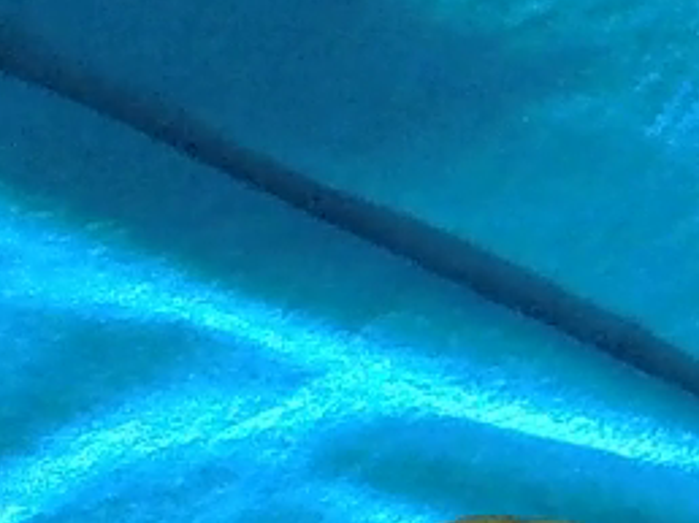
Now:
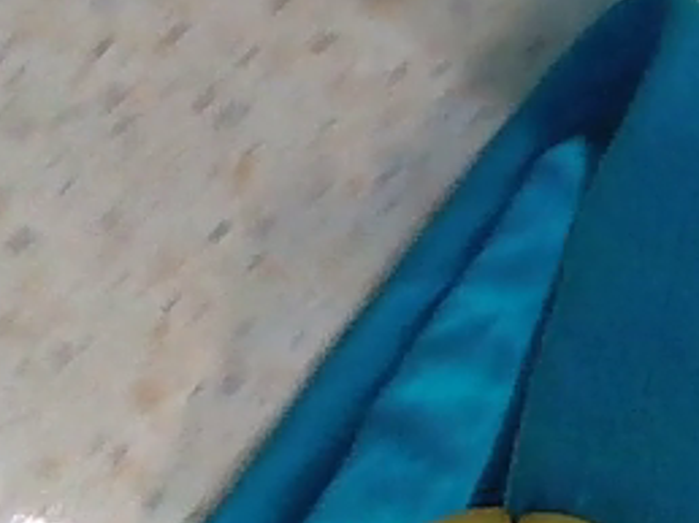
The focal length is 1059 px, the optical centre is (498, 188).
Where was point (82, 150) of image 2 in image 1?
out of view
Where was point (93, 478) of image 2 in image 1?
out of view
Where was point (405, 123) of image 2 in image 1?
out of view
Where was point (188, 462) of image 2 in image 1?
out of view
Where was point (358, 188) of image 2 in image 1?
out of view
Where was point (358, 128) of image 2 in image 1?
out of view
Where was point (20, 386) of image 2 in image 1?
out of view
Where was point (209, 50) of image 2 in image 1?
out of view
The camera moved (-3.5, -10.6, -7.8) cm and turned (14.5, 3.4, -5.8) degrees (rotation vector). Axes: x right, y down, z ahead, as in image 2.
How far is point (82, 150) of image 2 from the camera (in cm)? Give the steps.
Same point in image 1: out of view, so can't triangulate
Depth by eye ~ 14.7 cm
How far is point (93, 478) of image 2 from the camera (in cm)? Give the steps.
Same point in image 1: out of view, so can't triangulate
Depth by eye ~ 15.7 cm
